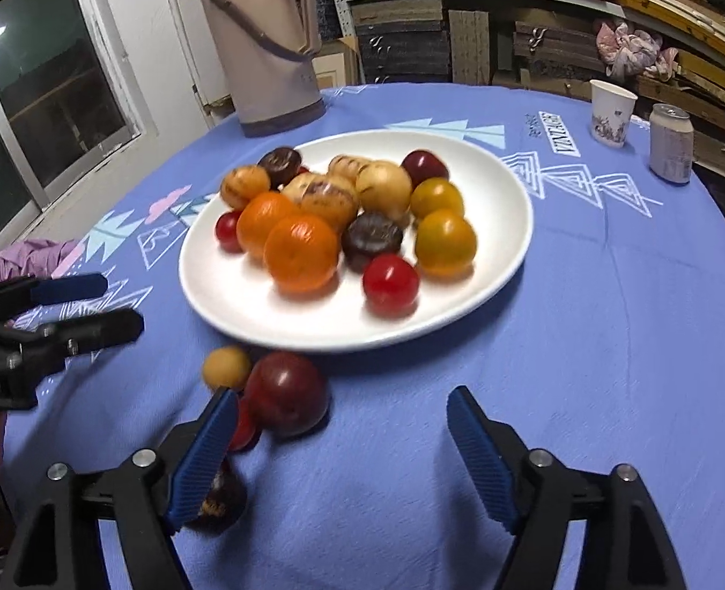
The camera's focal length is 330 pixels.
proximity winner point (206, 130) vs point (441, 59) - Point (441, 59).
point (138, 457) camera range - 0.065 meters.
nearer the camera, point (357, 113) or point (229, 119) - Point (357, 113).
point (401, 167) distance from lens - 0.222 meters.
depth at point (284, 33) - 0.385 meters.
